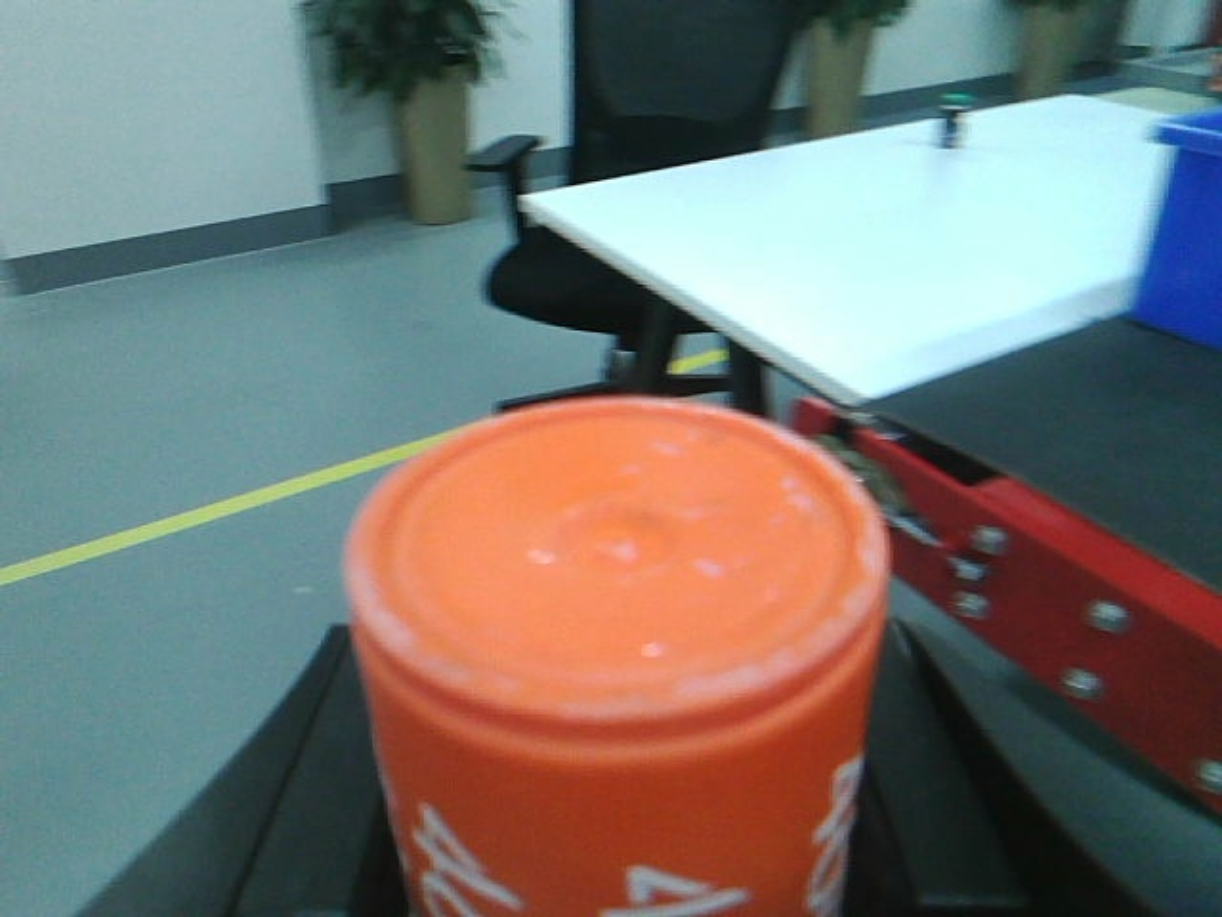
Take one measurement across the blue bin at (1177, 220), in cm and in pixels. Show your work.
Real size ≈ 18.1 cm
Edges: (1177, 117), (1177, 335)
Apparent size = 335 − 117 = 218 px
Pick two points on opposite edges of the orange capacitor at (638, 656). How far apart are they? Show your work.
Real size ≈ 4.3 cm
Edges: (358, 656), (877, 656)
Apparent size = 877 − 358 = 519 px
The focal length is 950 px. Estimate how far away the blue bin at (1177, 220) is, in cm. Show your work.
Depth = focal length × real size ÷ apparent size = 950 × 18.1 ÷ 218 = 78.9 cm
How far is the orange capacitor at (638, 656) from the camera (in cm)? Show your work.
Depth = focal length × real size ÷ apparent size = 950 × 4.3 ÷ 519 = 7.9 cm
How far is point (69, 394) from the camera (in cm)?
277.2
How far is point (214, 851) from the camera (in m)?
0.080
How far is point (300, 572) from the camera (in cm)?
204.1
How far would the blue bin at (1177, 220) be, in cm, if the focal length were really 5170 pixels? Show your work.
Depth = focal length × real size ÷ apparent size = 5170 × 18.1 ÷ 218 = 429.3 cm
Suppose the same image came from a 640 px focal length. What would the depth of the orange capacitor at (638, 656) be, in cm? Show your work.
Depth = focal length × real size ÷ apparent size = 640 × 4.3 ÷ 519 = 5.3 cm
